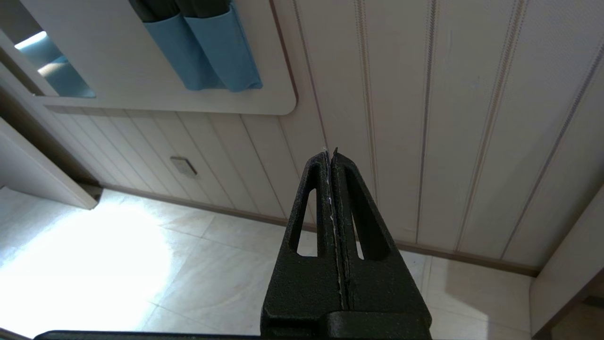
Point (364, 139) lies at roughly 70 cm from the camera.
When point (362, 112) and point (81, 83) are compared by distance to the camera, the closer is point (362, 112).
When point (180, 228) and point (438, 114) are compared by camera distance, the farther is point (180, 228).
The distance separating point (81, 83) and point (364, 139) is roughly 95 cm.
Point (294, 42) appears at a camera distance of 58 cm.
